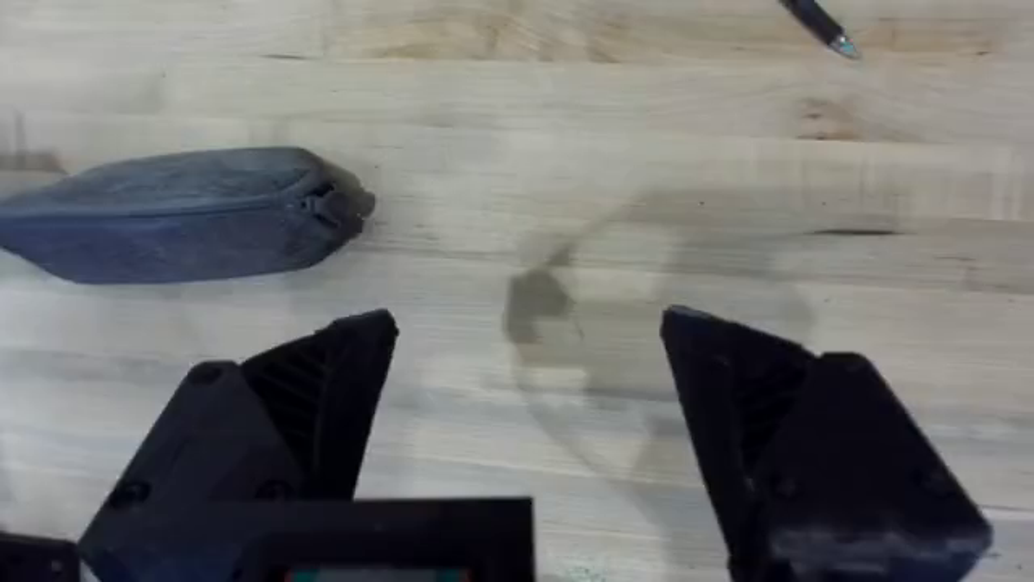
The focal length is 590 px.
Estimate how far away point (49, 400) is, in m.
0.46
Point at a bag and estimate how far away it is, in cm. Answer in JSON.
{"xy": [178, 210], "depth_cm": 34.1}
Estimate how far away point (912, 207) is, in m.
0.38
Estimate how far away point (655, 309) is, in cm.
40.0
